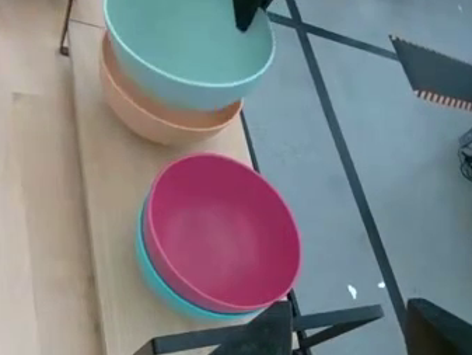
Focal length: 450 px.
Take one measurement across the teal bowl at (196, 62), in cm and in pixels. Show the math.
Physical size ≈ 14.2 cm
Opposite edges: (114, 47), (273, 47)
Apparent size = 273 - 114 = 159 px
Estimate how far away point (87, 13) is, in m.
0.577
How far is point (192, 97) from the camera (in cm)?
40.5
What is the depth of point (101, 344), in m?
0.427
